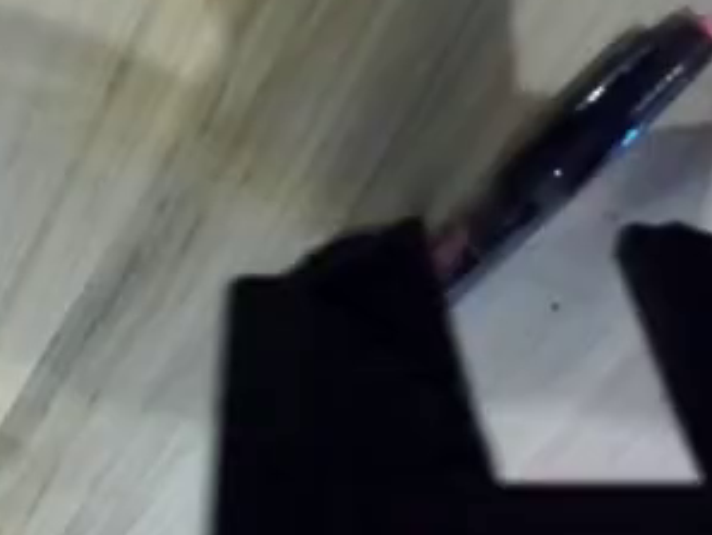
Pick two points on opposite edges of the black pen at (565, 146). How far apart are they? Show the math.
True size ≈ 1.7 cm
Endpoints: (542, 123), (596, 177)
Size in pixels = √((596 - 542)² + (177 - 123)²) = 76 px
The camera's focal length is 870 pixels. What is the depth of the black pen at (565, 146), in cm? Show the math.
Distance from the camera = focal length × true size / size in pixels = 870 × 1.7 / 76 = 19.5 cm
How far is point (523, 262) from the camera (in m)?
0.22
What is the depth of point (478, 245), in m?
0.20
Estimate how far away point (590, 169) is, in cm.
19.6
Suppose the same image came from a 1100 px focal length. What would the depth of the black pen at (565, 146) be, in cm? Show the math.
Distance from the camera = focal length × true size / size in pixels = 1100 × 1.7 / 76 = 24.6 cm
